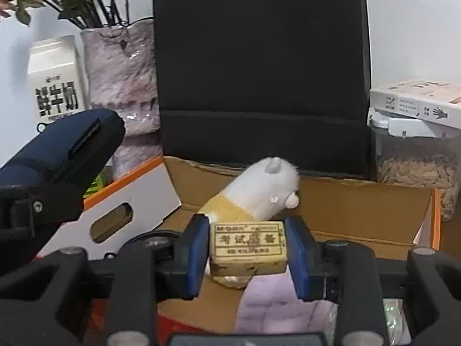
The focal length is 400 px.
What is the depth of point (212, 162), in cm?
48.4
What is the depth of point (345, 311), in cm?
6.6
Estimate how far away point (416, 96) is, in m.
0.382
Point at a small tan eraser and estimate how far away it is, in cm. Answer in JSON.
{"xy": [241, 248], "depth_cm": 11.9}
